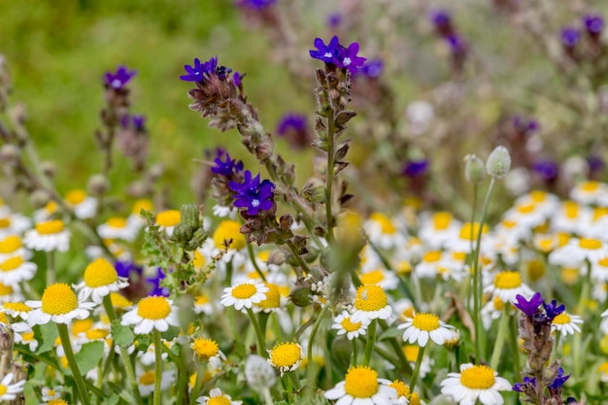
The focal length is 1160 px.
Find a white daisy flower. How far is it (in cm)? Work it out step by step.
Position in the image: (57, 306)
Edge pixels: (27, 315), (93, 303)
Apparent size = sqrt((93 - 27)**2 + (315 - 303)**2) = 67 px
Physical size ~ 2.3 cm
Distance from the camera = focal length * physical size / apparent size = 1160 * 2.3 / 67 = 39.8 cm
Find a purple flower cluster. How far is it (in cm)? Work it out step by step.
Position in the image: (338, 54)
Edge pixels: (311, 50), (364, 61)
Apparent size = sqrt((364 - 311)**2 + (61 - 50)**2) = 54 px
Physical size ~ 1.9 cm
Distance from the camera = focal length * physical size / apparent size = 1160 * 1.9 / 54 = 40.8 cm
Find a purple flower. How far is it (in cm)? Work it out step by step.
Position in the image: (253, 193)
Edge pixels: (228, 185), (273, 202)
Apparent size = sqrt((273 - 228)**2 + (202 - 185)**2) = 48 px
Physical size ~ 1.7 cm
Distance from the camera = focal length * physical size / apparent size = 1160 * 1.7 / 48 = 41.1 cm
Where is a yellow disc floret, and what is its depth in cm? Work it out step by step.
Position in the image: (58, 299)
Edge pixels: (42, 301), (76, 298)
Apparent size = sqrt((76 - 42)**2 + (301 - 298)**2) = 34 px
Physical size ~ 1.2 cm
Distance from the camera = focal length * physical size / apparent size = 1160 * 1.2 / 34 = 40.9 cm
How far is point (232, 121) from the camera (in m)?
0.42
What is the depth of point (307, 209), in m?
0.43
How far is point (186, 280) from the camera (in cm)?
41.0
